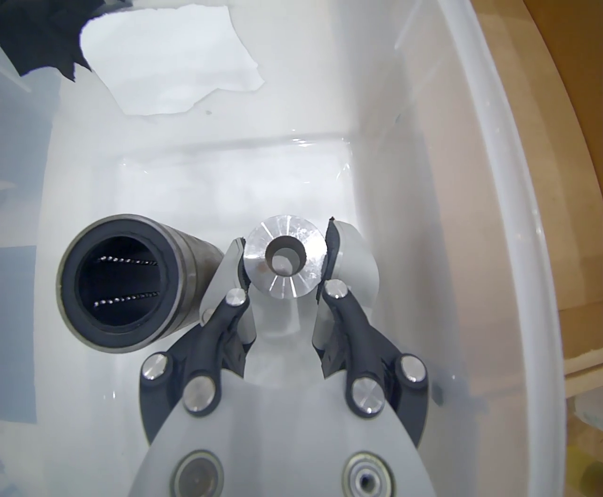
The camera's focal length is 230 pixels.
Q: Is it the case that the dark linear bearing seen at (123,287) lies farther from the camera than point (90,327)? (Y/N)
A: Y
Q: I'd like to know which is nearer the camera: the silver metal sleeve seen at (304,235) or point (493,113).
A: point (493,113)
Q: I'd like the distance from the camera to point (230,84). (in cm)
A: about 11.4 cm
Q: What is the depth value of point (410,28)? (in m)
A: about 0.083 m
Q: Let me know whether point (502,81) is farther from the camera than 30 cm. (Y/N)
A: N
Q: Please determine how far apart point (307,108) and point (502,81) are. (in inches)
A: about 7.1 in
